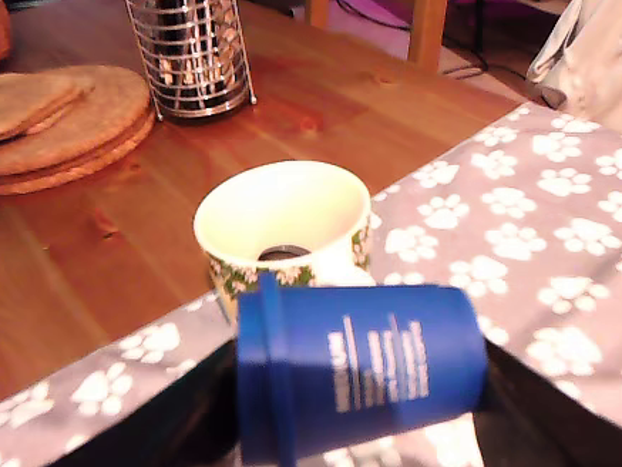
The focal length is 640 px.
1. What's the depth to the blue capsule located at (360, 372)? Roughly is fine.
103mm.
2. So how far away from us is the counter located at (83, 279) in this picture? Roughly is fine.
The camera is 407mm from the counter located at (83, 279).
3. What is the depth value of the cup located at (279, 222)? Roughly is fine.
Somewhere near 346mm.
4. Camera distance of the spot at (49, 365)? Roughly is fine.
It's roughly 351mm from the lens.
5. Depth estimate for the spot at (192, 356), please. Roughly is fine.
Maybe 339mm.
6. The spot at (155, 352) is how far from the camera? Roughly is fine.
It's about 345mm away.
